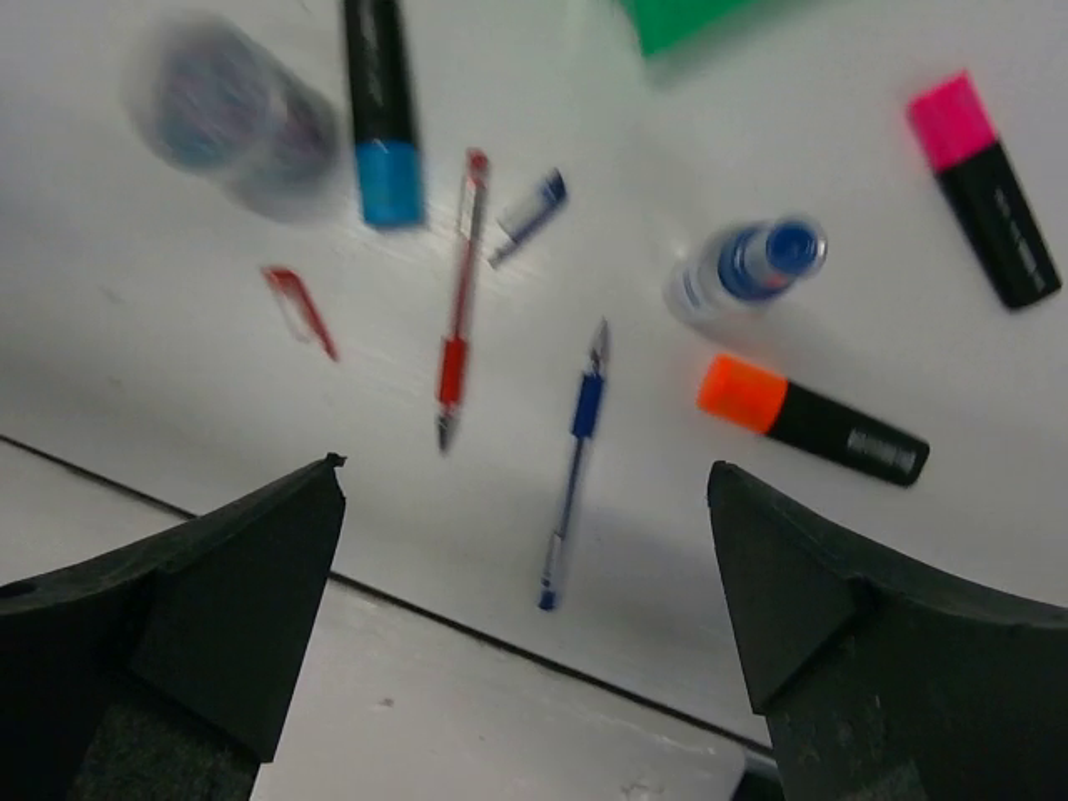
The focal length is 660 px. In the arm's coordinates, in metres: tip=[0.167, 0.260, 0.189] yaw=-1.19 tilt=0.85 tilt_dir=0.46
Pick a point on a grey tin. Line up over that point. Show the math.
Grey tin: pixel (209, 117)
Spot straight below the gripper: (568, 429)
Offset right in the picture ≈ -0.139 m
Offset up in the picture ≈ 0.128 m
Picture right, in the arm's axes = (cos(yaw), sin(yaw)) = (cos(-1.19), sin(-1.19)) = (0.372, -0.928)
Picture up, in the arm's axes = (-sin(yaw), cos(yaw)) = (0.928, 0.372)
Move = offset right * picture right + offset up * picture up = -0.139 * (0.372, -0.928) + 0.128 * (0.928, 0.372) = (0.067, 0.177) m
Target = tip + move = (0.167, 0.260) + (0.067, 0.177) = (0.234, 0.437) m
Length of the move = sqrt(0.067^2 + 0.177^2) = 0.189 m
Lined up already (within 0.02 m)? 0.189 >= 0.02, so no
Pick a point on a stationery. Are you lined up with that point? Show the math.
Stationery: pixel (586, 406)
Spot straight below the gripper: (568, 429)
Offset right in the picture ≈ 0.008 m
Offset up in the picture ≈ 0.011 m
Picture right, in the arm's axes = (cos(yaw), sin(yaw)) = (cos(-1.19), sin(-1.19)) = (0.372, -0.928)
Picture up, in the arm's axes = (-sin(yaw), cos(yaw)) = (0.928, 0.372)
Move = offset right * picture right + offset up * picture up = 0.008 * (0.372, -0.928) + 0.011 * (0.928, 0.372) = (0.013, -0.003) m
Target = tip + move = (0.167, 0.260) + (0.013, -0.003) = (0.180, 0.257) m
Length of the move = sqrt(0.013^2 + (-0.003)^2) = 0.013 m
Lined up (within 0.02 m)? 0.013 < 0.02, so yes
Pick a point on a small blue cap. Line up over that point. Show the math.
Small blue cap: pixel (531, 204)
Spot straight below the gripper: (568, 429)
Offset right in the picture ≈ -0.017 m
Offset up in the picture ≈ 0.103 m
Picture right, in the arm's axes = (cos(yaw), sin(yaw)) = (cos(-1.19), sin(-1.19)) = (0.372, -0.928)
Picture up, in the arm's axes = (-sin(yaw), cos(yaw)) = (0.928, 0.372)
Move = offset right * picture right + offset up * picture up = -0.017 * (0.372, -0.928) + 0.103 * (0.928, 0.372) = (0.089, 0.054) m
Target = tip + move = (0.167, 0.260) + (0.089, 0.054) = (0.256, 0.314) m
Length of the move = sqrt(0.089^2 + 0.054^2) = 0.104 m
Lined up already (within 0.02 m)? 0.104 >= 0.02, so no
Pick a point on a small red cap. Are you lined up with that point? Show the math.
Small red cap: pixel (301, 309)
Spot straight below the gripper: (568, 429)
Offset right in the picture ≈ -0.124 m
Offset up in the picture ≈ 0.056 m
Picture right, in the arm's axes = (cos(yaw), sin(yaw)) = (cos(-1.19), sin(-1.19)) = (0.372, -0.928)
Picture up, in the arm's axes = (-sin(yaw), cos(yaw)) = (0.928, 0.372)
Move = offset right * picture right + offset up * picture up = -0.124 * (0.372, -0.928) + 0.056 * (0.928, 0.372) = (0.006, 0.136) m
Target = tip + move = (0.167, 0.260) + (0.006, 0.136) = (0.173, 0.396) m
Length of the move = sqrt(0.006^2 + 0.136^2) = 0.136 m
Lined up (within 0.02 m)? 0.136 >= 0.02, so no
